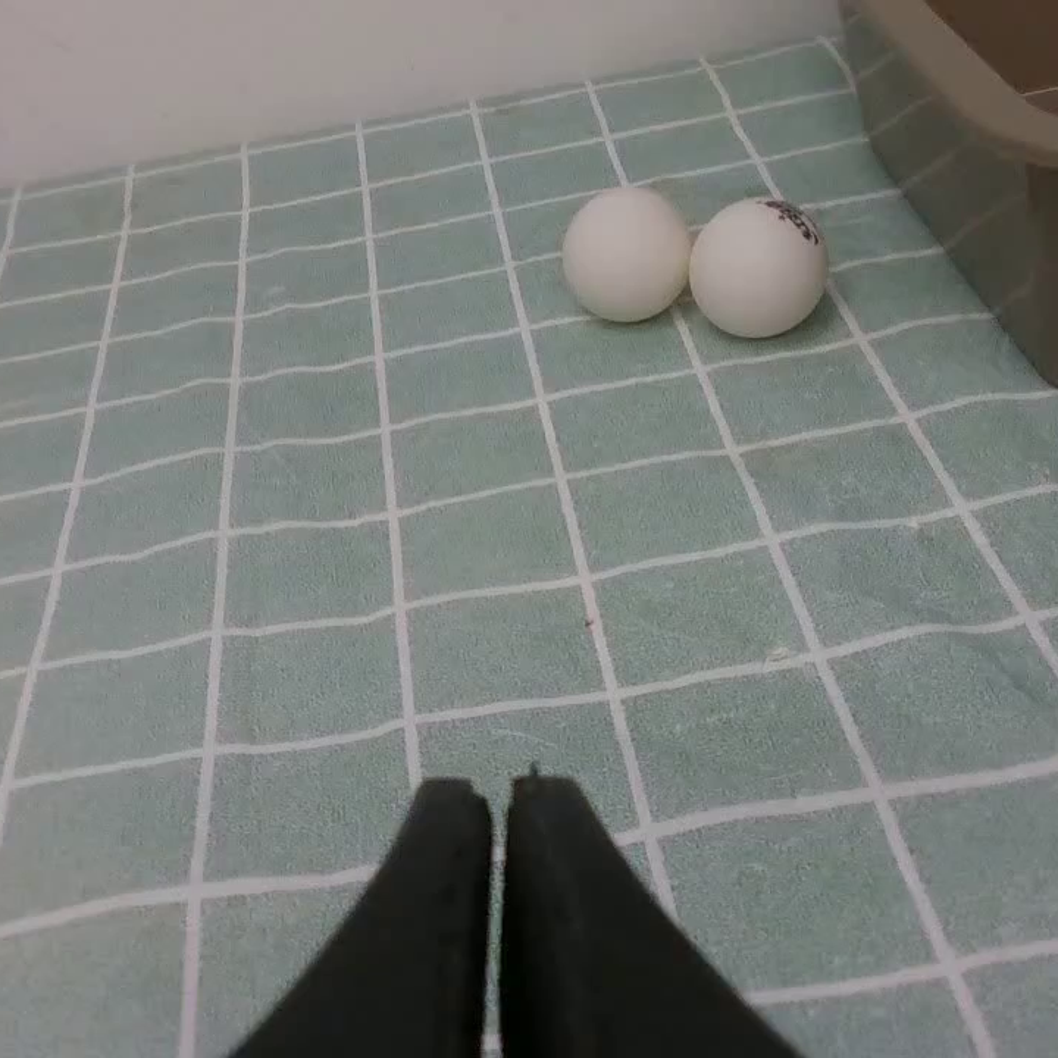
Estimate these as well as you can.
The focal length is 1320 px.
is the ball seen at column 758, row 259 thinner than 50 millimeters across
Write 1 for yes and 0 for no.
1

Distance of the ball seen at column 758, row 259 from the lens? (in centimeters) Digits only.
37.5

